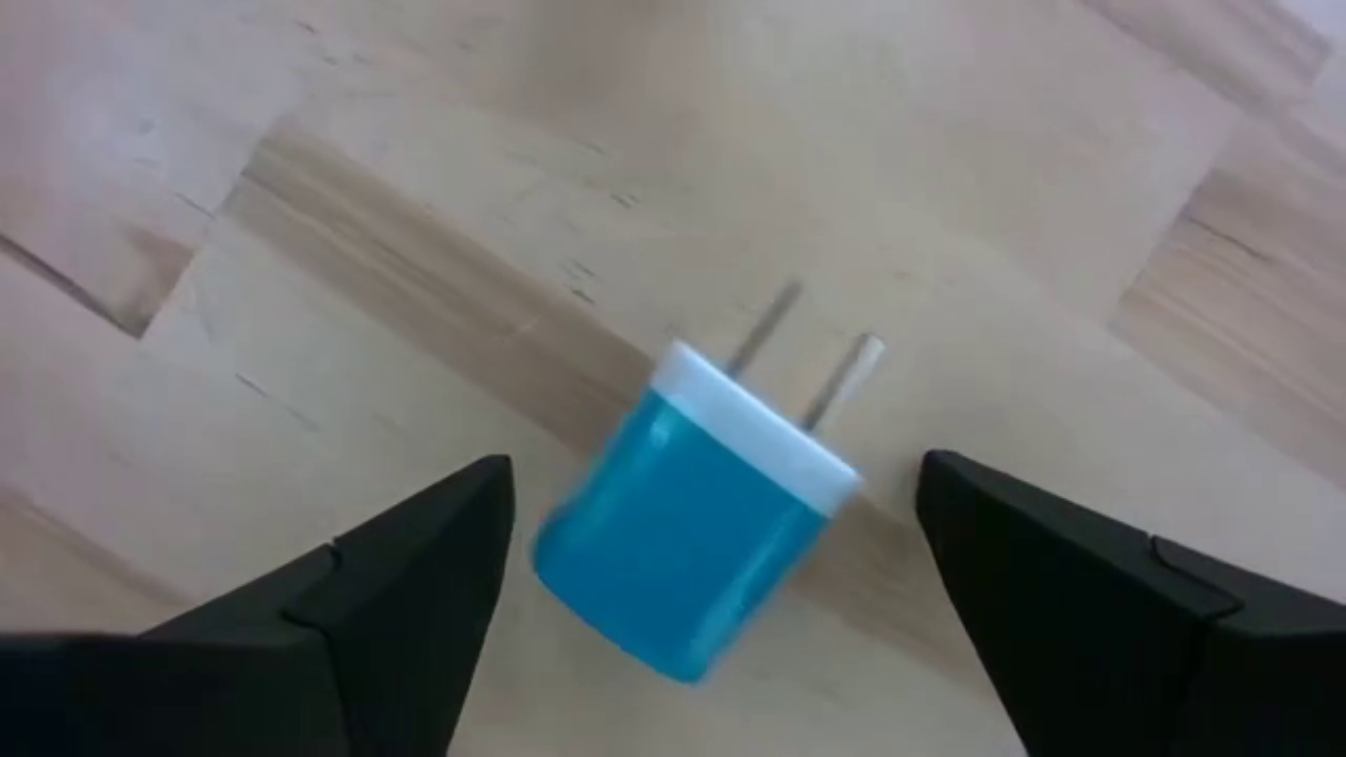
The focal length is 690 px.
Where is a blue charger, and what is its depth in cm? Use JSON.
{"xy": [684, 528], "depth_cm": 9.1}
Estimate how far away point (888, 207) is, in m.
0.12
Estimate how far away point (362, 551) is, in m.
0.07
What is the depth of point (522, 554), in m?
0.12
